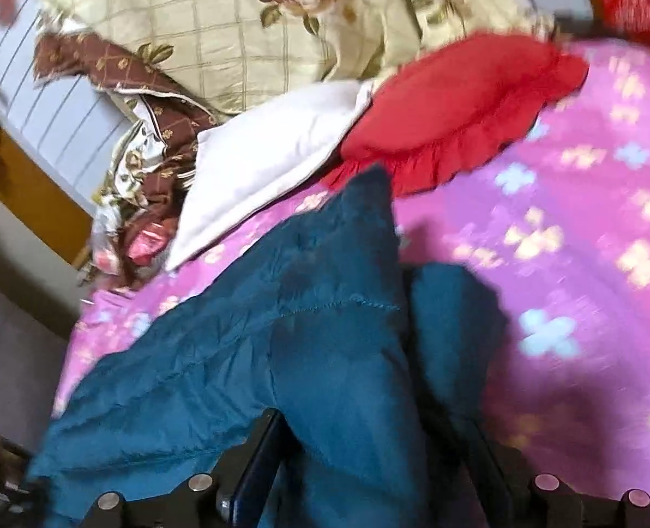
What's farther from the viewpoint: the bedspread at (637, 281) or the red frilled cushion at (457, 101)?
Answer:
The red frilled cushion.
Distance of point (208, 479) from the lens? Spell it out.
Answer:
Three inches.
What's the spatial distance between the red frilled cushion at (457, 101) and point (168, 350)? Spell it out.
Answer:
Fifteen inches.
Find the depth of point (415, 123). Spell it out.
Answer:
Thirteen inches.
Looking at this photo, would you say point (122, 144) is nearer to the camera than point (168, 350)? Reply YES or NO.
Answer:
NO.
